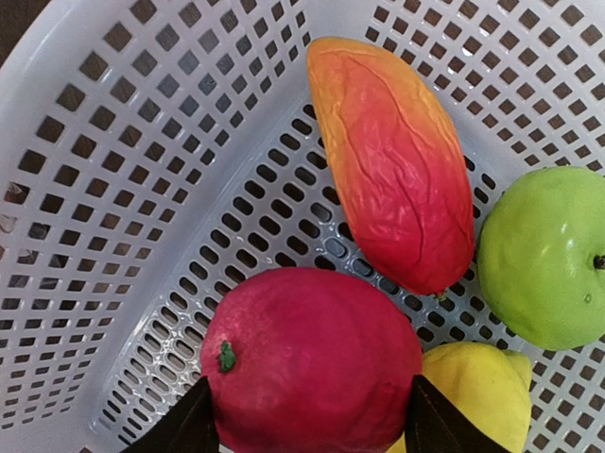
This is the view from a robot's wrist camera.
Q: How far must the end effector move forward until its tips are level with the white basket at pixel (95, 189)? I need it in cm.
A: About 2.2 cm.
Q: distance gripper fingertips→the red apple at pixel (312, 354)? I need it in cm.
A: Around 3.0 cm, I'd say.
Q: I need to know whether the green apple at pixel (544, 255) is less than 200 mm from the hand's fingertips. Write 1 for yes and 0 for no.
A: 1
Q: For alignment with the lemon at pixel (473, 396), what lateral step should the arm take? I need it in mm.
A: 57 mm right, approximately.
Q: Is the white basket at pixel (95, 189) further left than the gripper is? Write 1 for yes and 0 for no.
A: 1
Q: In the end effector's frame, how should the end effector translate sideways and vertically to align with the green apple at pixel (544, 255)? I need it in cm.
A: Shift 7.8 cm right and 4.2 cm up.
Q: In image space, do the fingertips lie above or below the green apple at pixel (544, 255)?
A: In the image, the fingertips are below the green apple at pixel (544, 255).
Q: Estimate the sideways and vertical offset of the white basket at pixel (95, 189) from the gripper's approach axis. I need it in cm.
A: You'd move 7.0 cm left and 6.2 cm up.
